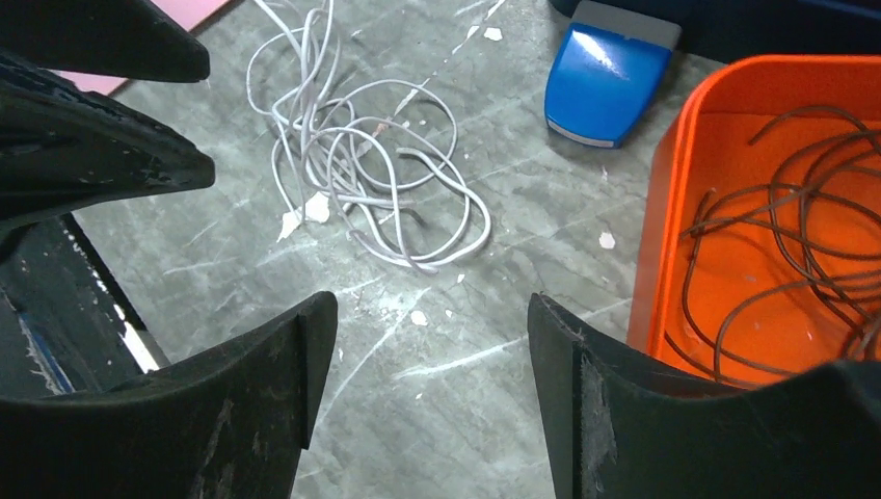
[request] Is the orange tray at (788, 333) currently left of the gripper?
[reply] No
[request] Can you tell me whether the blue eraser is more than 9 cm from the gripper's fingertips in a straight line?
[reply] Yes
[request] On the screen, to get to the orange tray at (788, 333), which vertical direction does the blue eraser need to take?
[reply] Down
